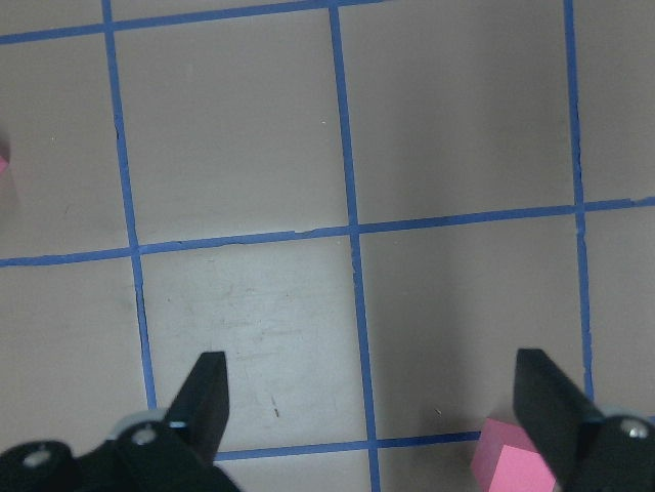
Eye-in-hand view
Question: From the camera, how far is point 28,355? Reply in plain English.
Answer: Point 28,355 appears at a camera distance of 51.8 centimeters.

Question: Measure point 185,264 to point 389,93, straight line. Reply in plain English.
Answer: The actual distance between point 185,264 and point 389,93 is close to 28.4 centimeters.

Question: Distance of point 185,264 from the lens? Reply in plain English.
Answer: The image puts point 185,264 at a depth of 51.2 centimeters.

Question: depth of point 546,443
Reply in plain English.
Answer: The camera sees point 546,443 at a depth of 12.0 centimeters.

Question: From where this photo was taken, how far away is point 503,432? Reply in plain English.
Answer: From where the picture was taken, point 503,432 is about 49.0 centimeters away.

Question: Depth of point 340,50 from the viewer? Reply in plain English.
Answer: In this image, the depth of point 340,50 is roughly 50.2 centimeters.

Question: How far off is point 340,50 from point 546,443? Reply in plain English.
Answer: Straight-line distance, point 546,443 to point 340,50: 46.3 centimeters.

